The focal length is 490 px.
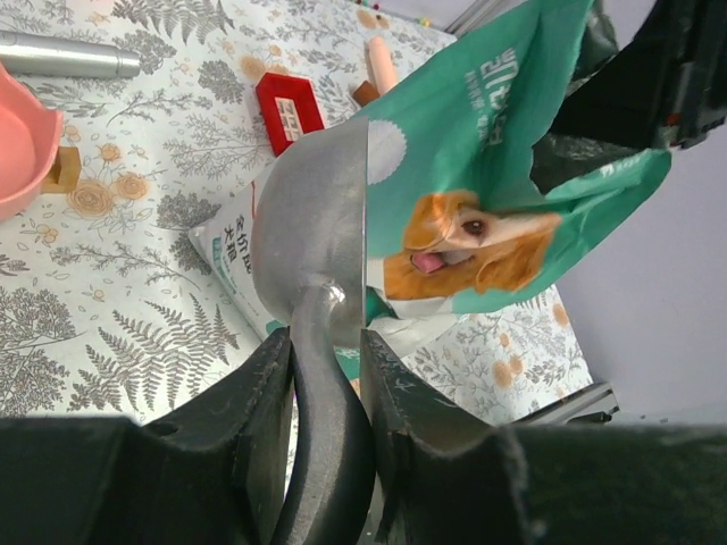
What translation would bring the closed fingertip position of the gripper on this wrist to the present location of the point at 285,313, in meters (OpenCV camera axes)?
(-0.015, -0.006, 0.014)

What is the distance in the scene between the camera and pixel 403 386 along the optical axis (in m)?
0.097

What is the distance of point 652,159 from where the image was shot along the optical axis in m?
0.272

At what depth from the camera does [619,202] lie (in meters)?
0.281

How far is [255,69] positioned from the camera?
619mm

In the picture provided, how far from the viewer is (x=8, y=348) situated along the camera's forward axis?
0.355 m

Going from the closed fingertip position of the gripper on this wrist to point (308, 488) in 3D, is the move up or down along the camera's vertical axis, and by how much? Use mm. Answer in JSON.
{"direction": "down", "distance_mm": 19}

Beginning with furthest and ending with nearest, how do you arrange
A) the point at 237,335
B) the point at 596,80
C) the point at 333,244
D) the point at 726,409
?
the point at 726,409, the point at 237,335, the point at 596,80, the point at 333,244

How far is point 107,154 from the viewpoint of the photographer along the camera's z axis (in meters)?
0.458

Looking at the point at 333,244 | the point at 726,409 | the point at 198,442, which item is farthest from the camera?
the point at 726,409

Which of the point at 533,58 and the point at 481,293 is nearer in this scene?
the point at 533,58

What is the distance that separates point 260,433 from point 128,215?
434 mm

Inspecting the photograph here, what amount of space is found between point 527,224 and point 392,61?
2.036 feet

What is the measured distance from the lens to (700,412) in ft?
2.535

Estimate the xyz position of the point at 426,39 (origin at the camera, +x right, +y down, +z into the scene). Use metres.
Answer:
(0.116, -0.433, 0.915)

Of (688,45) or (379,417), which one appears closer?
(379,417)

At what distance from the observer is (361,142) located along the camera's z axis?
169 mm

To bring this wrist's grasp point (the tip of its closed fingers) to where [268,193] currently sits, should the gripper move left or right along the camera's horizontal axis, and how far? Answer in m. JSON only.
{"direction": "left", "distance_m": 0.022}

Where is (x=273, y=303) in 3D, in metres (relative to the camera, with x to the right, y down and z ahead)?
(-0.031, 0.011, 0.165)

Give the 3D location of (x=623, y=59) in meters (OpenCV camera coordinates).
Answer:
(0.155, -0.127, 0.301)

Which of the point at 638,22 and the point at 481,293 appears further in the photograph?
the point at 638,22

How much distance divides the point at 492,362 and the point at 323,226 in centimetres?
59.3

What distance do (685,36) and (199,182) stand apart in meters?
0.423

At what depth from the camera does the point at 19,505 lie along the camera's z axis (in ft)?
0.095

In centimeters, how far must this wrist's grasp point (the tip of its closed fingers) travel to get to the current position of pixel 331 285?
1.7

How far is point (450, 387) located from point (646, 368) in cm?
40.3

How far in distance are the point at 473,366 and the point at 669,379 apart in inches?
14.40
